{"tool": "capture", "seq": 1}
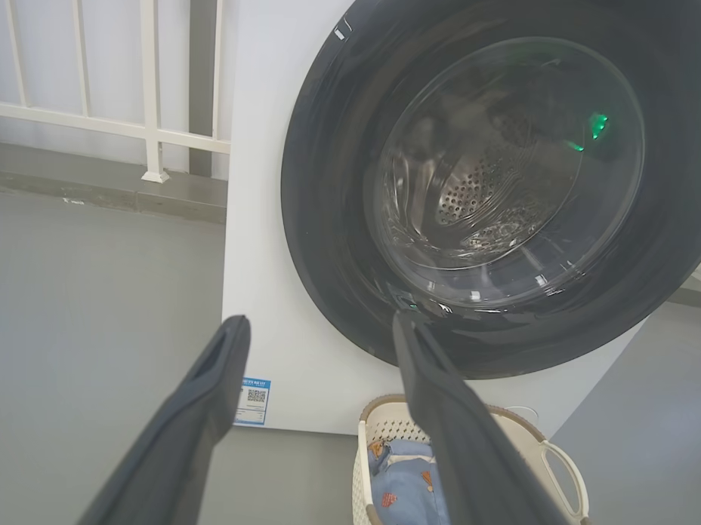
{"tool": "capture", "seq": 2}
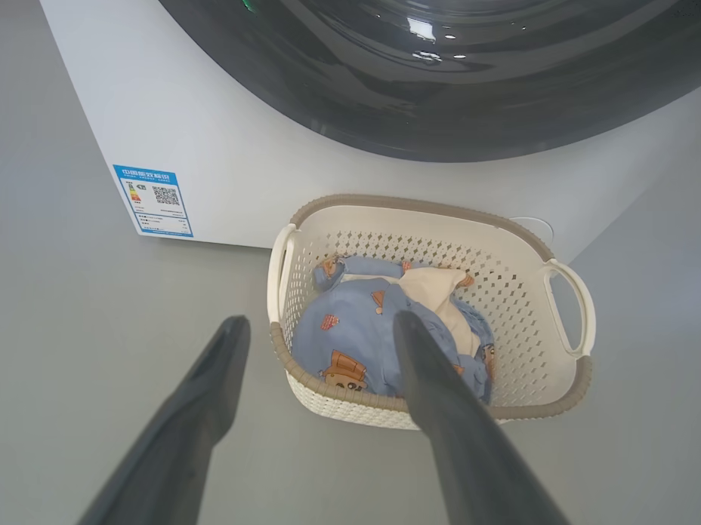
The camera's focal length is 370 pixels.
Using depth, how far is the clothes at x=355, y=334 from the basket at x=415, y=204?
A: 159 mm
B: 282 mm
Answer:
A
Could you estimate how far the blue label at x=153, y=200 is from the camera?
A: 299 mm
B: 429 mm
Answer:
B
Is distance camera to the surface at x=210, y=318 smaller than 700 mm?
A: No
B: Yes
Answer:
B
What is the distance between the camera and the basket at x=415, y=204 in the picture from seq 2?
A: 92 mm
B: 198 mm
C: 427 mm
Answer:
C
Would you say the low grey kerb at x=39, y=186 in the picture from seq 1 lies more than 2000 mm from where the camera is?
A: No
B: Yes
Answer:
A
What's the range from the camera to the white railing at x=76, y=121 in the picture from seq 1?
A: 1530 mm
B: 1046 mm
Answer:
B
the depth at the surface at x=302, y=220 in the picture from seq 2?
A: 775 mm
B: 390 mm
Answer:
B
